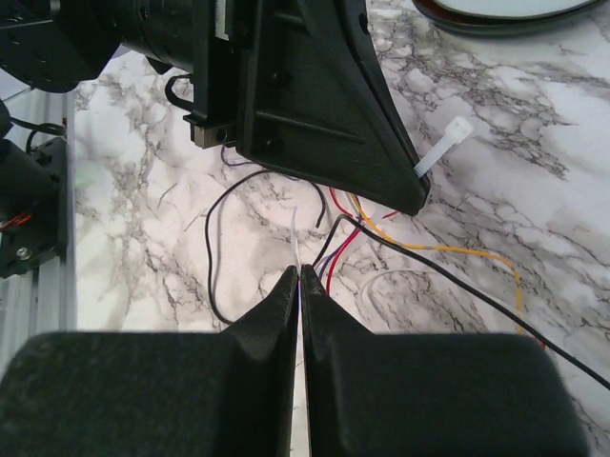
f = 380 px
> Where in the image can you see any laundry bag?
I can't spot any laundry bag.
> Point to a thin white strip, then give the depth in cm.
(294, 233), 29.7 centimeters
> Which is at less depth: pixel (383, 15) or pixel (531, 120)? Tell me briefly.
Between pixel (383, 15) and pixel (531, 120), the one that comes first in depth is pixel (531, 120).
